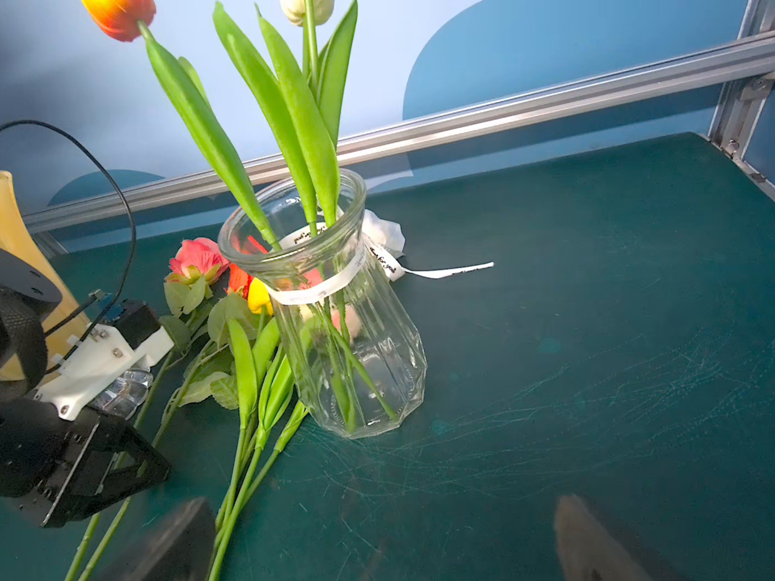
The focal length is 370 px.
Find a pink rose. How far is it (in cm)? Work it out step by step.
Pixel: (198, 263)
Opposite edges: (197, 280), (202, 238)
Span in pixels = √((202 − 197)² + (280 − 238)²) = 42 px
Actual span ≈ 5.7 cm
Distance = focal length × actual span ÷ span in pixels = 370 × 5.7 ÷ 42 = 50.2 cm
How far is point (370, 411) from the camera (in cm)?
28.6
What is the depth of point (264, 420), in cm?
32.3
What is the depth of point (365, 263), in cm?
23.5
